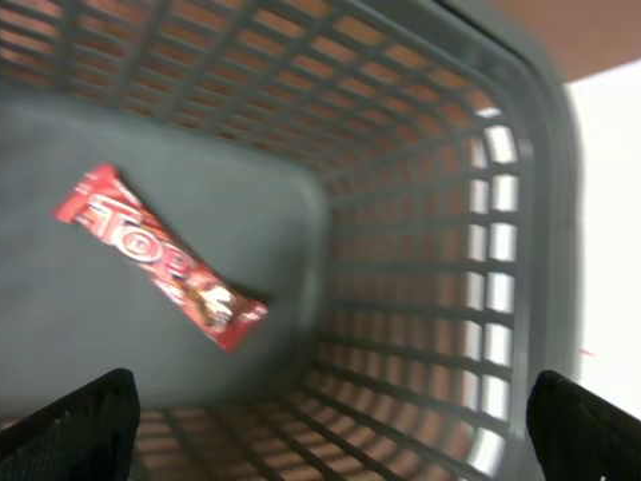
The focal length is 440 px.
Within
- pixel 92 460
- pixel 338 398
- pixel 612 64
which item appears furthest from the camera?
pixel 612 64

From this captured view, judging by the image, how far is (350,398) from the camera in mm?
371

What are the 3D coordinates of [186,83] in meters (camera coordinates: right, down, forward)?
(-0.091, -0.107, 0.298)

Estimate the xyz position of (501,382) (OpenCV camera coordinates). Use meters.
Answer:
(0.121, 0.095, 0.284)

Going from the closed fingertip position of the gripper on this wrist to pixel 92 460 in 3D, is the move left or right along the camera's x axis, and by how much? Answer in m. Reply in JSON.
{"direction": "left", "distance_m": 0.045}

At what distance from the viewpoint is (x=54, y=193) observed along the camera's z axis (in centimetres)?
32.7

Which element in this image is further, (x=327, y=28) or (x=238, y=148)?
(x=238, y=148)

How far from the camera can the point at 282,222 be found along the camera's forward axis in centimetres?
43.3

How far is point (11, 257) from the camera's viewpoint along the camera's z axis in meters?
0.31

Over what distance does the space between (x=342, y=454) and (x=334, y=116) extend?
0.818 feet

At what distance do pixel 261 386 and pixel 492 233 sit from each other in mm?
244

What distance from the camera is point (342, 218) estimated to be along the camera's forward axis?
1.421ft

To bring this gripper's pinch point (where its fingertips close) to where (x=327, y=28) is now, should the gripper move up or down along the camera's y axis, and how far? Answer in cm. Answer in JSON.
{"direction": "up", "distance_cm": 14.8}

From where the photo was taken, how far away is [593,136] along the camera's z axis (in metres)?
0.51

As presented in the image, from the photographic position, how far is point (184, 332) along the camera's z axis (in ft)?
1.22

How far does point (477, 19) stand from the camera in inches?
8.84

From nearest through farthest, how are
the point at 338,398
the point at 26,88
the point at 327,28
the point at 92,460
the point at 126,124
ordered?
1. the point at 92,460
2. the point at 327,28
3. the point at 26,88
4. the point at 126,124
5. the point at 338,398

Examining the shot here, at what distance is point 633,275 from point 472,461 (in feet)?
1.09

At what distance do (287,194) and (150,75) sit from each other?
0.18 m

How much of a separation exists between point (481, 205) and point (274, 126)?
0.17 m

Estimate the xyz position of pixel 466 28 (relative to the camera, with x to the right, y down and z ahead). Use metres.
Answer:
(0.078, -0.112, 0.226)

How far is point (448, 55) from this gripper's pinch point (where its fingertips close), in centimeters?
21.9

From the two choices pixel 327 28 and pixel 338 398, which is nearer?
pixel 327 28

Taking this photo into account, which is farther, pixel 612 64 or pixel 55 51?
pixel 612 64

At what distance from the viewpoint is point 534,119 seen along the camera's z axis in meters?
0.27

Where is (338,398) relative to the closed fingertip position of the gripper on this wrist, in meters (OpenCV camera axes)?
(0.013, 0.105, 0.284)

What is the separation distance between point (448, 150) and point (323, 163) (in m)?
0.13
